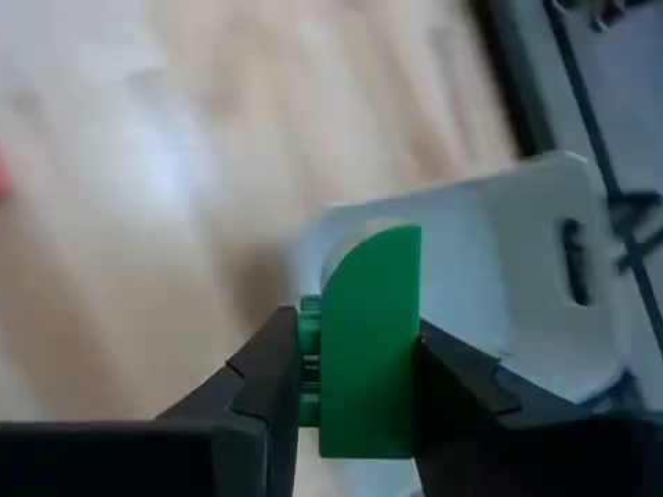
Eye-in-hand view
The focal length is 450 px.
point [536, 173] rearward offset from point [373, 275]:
19 centimeters.
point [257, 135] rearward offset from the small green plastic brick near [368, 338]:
18 centimeters.
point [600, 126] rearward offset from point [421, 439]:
166 centimeters.
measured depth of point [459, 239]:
32 centimeters.
